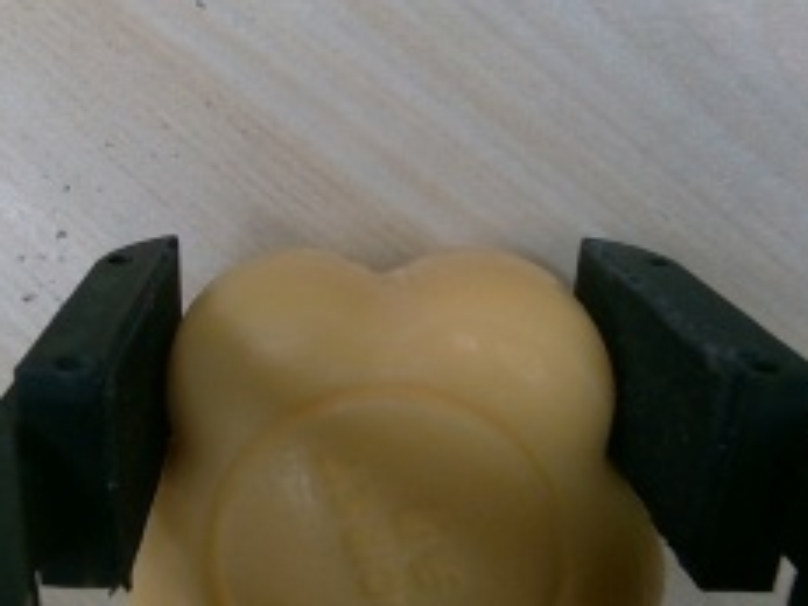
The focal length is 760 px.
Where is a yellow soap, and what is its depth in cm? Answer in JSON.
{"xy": [393, 443], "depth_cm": 7.4}
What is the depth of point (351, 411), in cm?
7.4
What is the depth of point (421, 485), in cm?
7.4
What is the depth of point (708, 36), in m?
0.11
